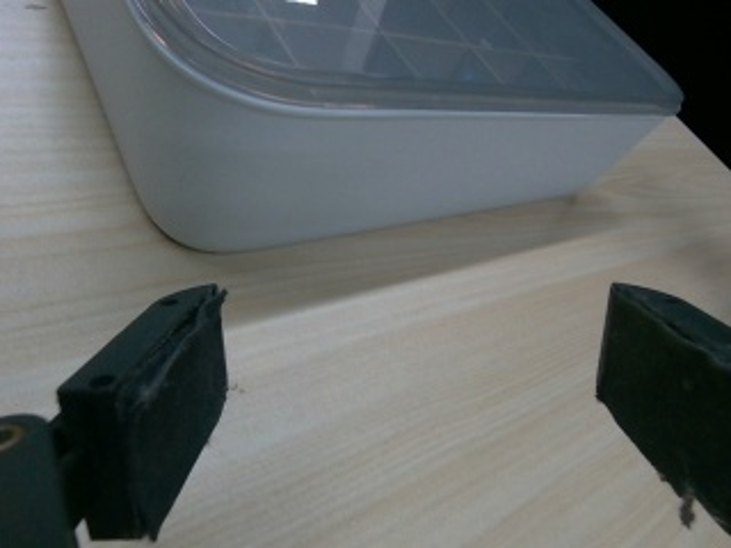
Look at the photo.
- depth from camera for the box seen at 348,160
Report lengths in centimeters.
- 17.3 centimetres.
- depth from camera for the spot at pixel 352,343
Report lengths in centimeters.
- 19.6 centimetres.
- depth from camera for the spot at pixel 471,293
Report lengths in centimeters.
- 24.3 centimetres.
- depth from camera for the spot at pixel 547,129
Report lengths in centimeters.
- 22.3 centimetres.
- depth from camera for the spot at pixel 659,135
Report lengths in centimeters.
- 50.6 centimetres.
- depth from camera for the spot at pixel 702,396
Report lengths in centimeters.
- 7.1 centimetres.
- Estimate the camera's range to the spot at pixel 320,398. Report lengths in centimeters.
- 17.6 centimetres.
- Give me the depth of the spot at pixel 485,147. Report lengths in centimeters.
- 21.0 centimetres.
